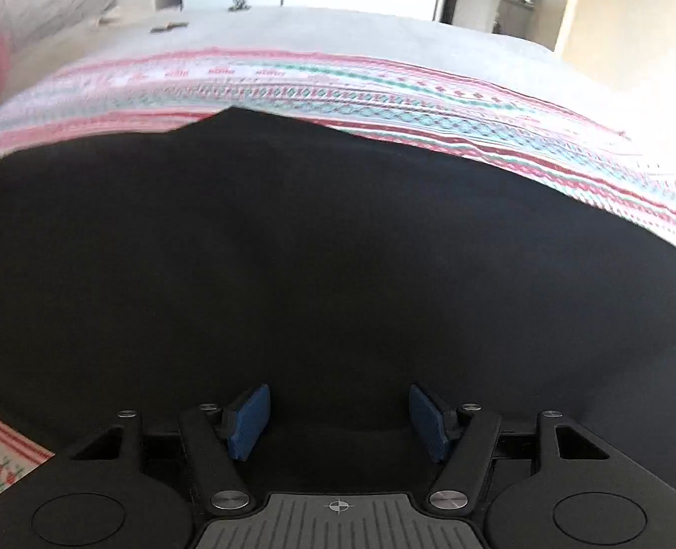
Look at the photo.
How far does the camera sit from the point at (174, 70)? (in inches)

around 16.9 inches

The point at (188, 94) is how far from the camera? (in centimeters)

around 35.0 centimeters

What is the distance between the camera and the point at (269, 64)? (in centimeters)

around 45.8 centimeters

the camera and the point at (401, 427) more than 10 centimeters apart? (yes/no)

yes

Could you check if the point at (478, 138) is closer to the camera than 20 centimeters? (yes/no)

no

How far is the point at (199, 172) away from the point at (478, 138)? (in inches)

around 10.5 inches

